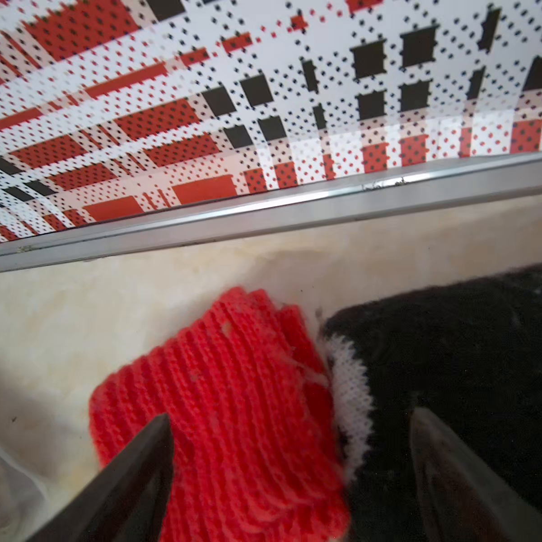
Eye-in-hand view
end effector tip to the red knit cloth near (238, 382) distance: 0.060 meters.
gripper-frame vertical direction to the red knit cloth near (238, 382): Down.
